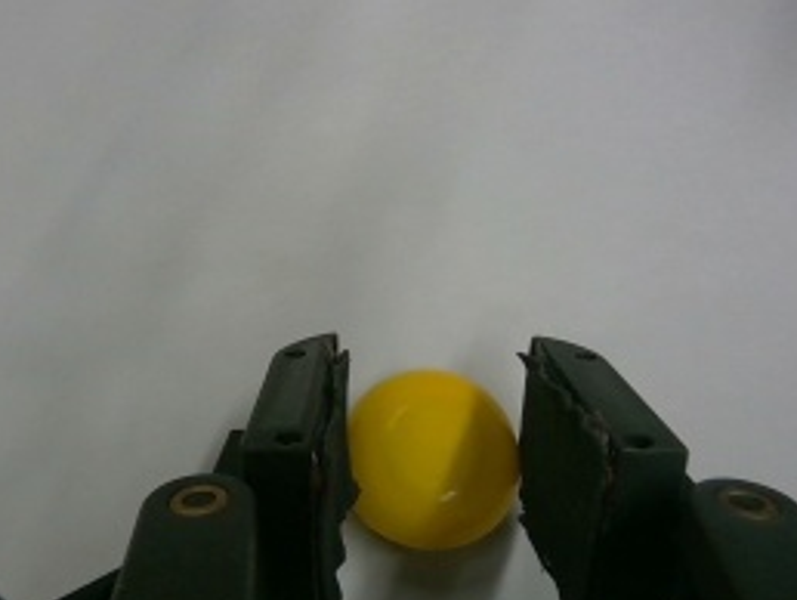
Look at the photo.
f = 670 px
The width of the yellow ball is 2.3 centimeters.
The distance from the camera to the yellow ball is 9.2 centimeters.
